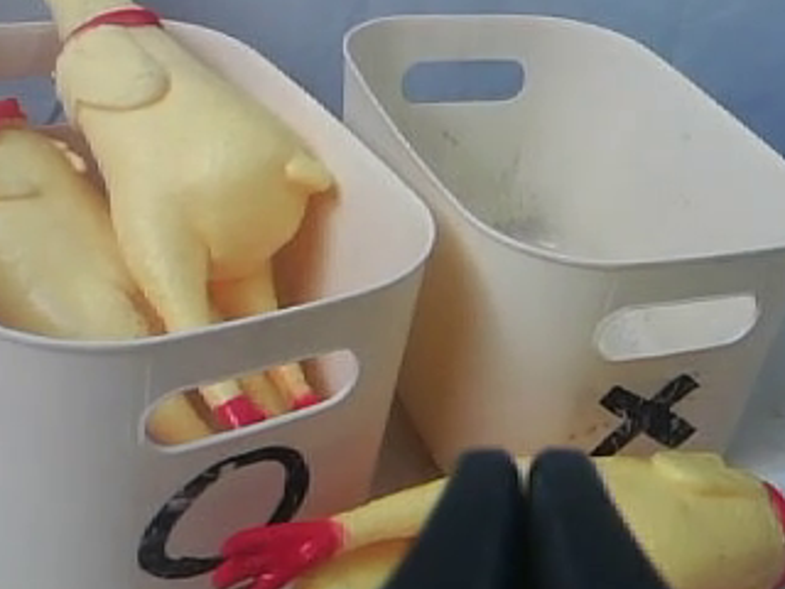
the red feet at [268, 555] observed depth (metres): 0.428
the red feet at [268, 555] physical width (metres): 0.021
